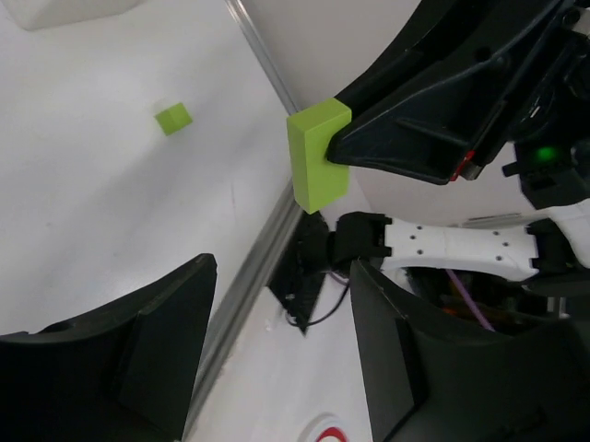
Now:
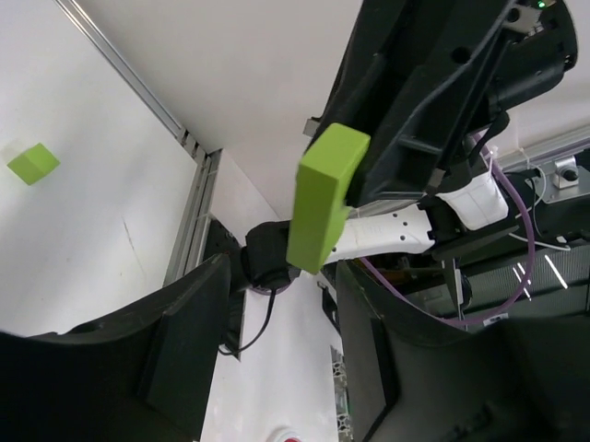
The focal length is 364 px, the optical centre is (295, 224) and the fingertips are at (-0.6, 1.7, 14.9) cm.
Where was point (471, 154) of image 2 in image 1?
[580, 163]
